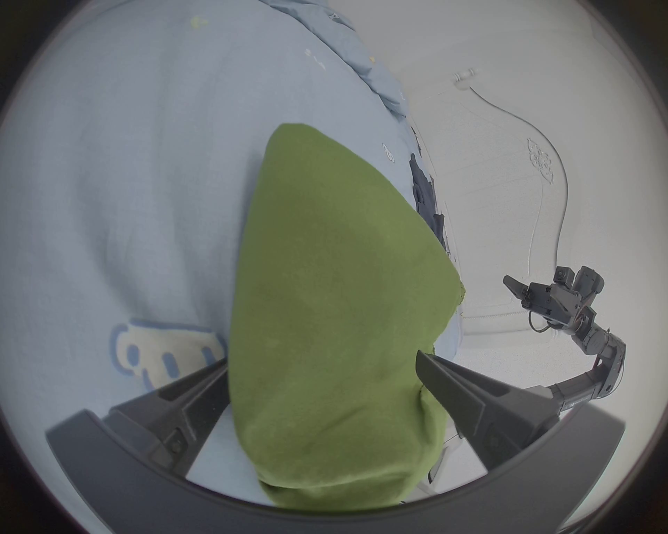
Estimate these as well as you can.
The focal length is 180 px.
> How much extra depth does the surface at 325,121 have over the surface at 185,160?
roughly 103 millimeters
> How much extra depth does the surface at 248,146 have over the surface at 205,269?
roughly 24 millimeters
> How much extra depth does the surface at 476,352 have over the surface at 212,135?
roughly 500 millimeters
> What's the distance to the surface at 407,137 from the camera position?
roughly 612 millimeters
